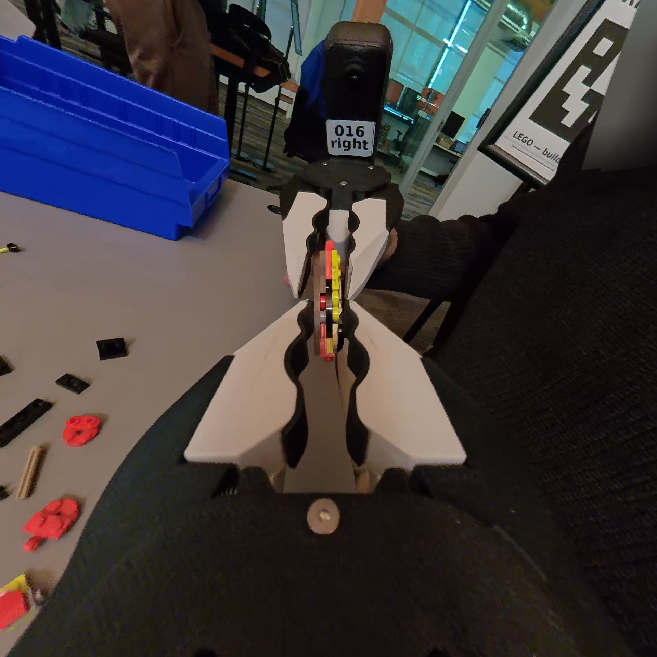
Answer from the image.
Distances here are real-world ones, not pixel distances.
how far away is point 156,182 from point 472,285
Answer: 366 mm
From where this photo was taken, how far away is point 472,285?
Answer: 337 mm
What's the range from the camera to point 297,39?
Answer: 2180 mm
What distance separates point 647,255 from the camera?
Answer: 164 mm
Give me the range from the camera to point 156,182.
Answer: 277 mm
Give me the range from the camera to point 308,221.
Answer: 190 mm
